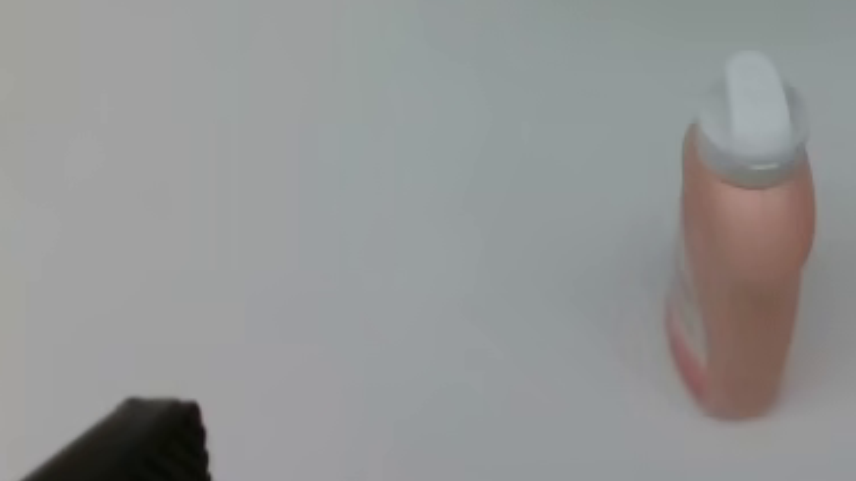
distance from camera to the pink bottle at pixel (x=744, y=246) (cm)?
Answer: 34.1
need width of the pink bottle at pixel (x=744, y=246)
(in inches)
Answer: 1.3
